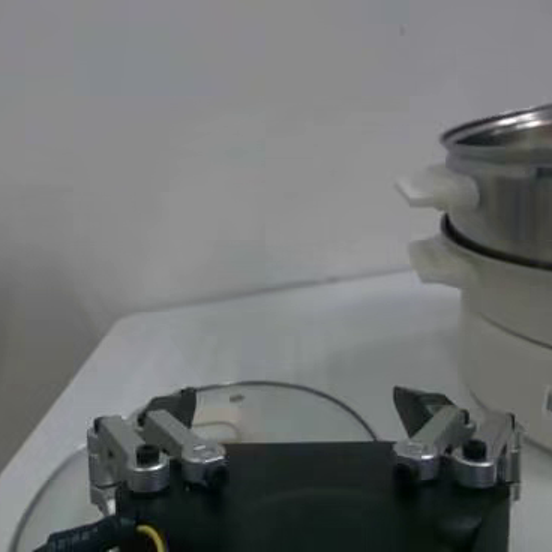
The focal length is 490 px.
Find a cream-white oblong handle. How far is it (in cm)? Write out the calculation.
Location: (437, 188)
Opposite edges: (396, 187), (476, 187)
Apparent span = 476 − 396 = 80 px
Actual span ≈ 6.1 cm
Depth = focal length × actual span / apparent span = 490 × 6.1 / 80 = 37.4 cm
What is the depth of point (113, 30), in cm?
63.3
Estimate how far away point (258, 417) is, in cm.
45.1
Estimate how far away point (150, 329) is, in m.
0.698
